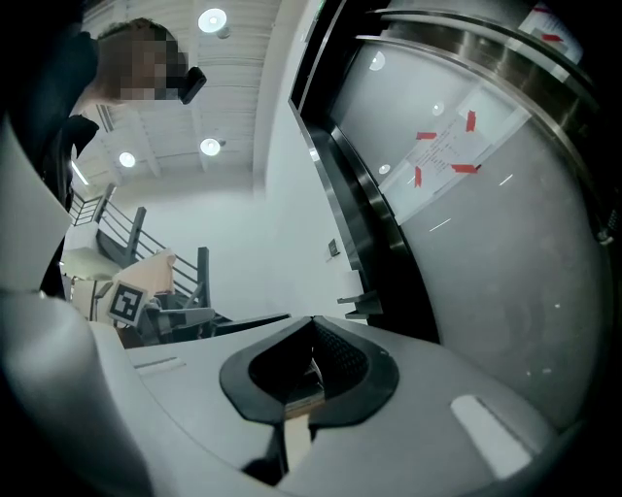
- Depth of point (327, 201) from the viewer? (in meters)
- It's about 0.922 meters away.
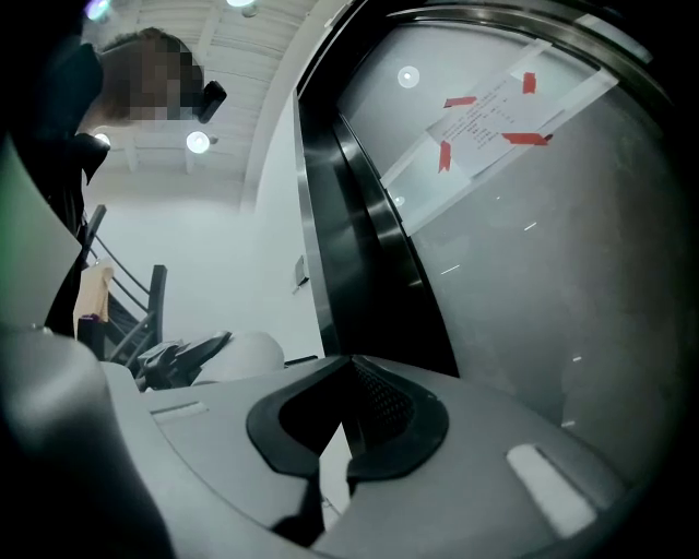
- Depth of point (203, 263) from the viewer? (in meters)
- It's about 2.463 meters away.
